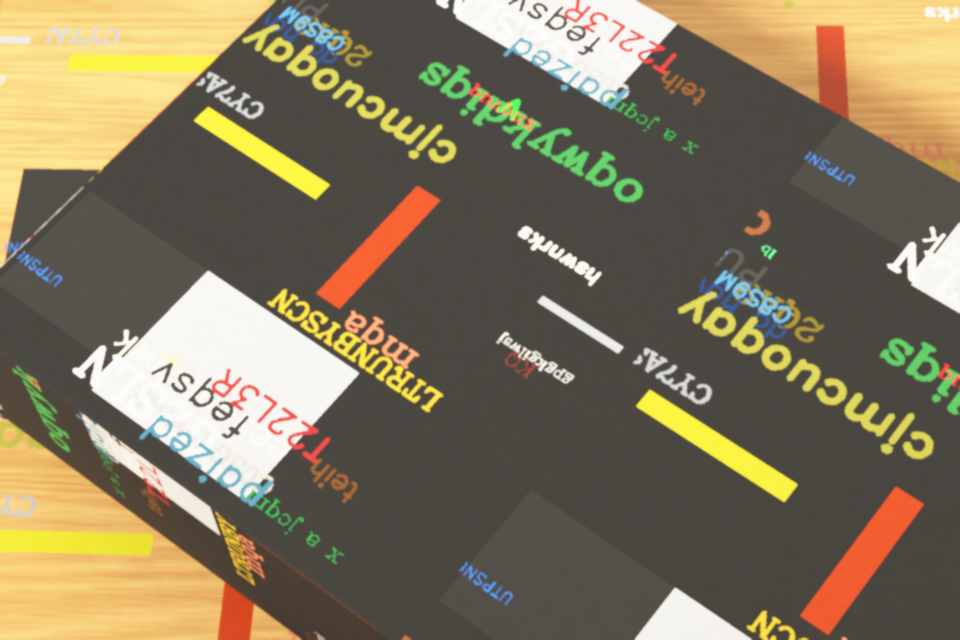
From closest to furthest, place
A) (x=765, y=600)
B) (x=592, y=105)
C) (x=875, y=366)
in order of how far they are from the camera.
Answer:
(x=765, y=600) < (x=875, y=366) < (x=592, y=105)

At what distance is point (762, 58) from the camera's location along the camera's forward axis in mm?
638

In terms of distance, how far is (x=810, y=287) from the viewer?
1.730ft

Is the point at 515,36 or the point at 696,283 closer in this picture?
the point at 696,283

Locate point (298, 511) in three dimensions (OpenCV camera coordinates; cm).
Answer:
(-4.5, 4.8, 50.1)

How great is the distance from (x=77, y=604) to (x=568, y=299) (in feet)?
0.522

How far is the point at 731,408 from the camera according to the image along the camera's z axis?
20.08 inches

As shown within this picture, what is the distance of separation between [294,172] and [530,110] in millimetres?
68

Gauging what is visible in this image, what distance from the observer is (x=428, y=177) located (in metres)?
0.550

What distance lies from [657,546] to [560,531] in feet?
0.079

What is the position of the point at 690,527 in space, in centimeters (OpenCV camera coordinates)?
(5.2, 5.1, 49.4)

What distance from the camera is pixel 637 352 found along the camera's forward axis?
0.520 meters

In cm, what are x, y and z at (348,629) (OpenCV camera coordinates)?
(-3.3, 7.7, 50.2)

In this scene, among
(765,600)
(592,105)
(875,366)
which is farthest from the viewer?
(592,105)

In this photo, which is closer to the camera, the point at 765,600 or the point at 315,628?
the point at 765,600

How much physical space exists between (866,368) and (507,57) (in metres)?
0.138

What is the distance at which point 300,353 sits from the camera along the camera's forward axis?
1.718 feet

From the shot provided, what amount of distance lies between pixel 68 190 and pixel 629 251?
19.0 centimetres

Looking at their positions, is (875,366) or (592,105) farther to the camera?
(592,105)

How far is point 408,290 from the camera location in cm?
53.2

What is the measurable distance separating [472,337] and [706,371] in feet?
0.200

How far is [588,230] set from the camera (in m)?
0.539

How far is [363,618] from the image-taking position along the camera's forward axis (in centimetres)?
48.6
